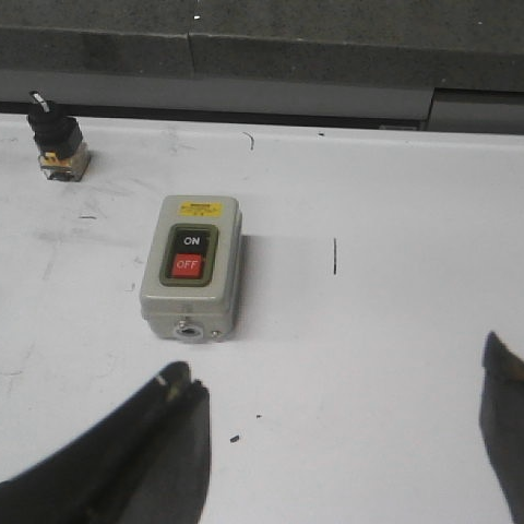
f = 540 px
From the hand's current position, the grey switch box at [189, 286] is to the left.
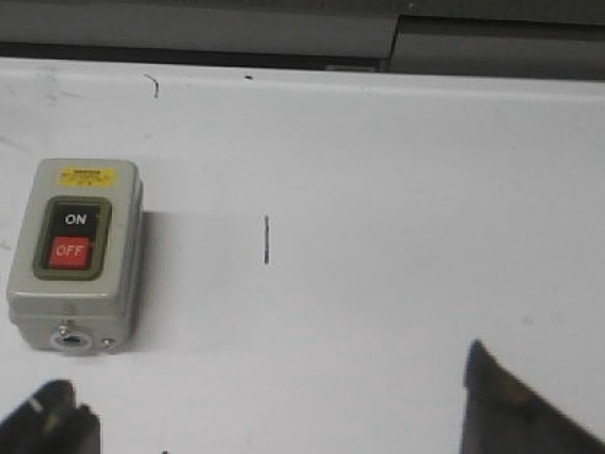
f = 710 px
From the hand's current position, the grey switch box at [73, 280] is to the left.
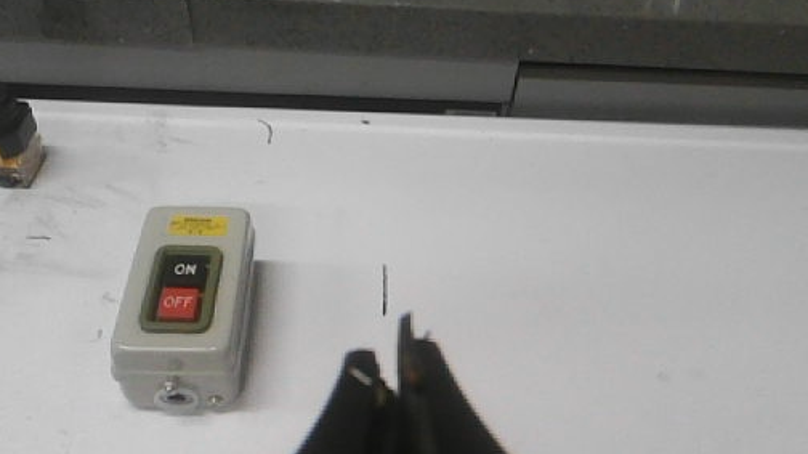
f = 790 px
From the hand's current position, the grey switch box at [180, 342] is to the left.
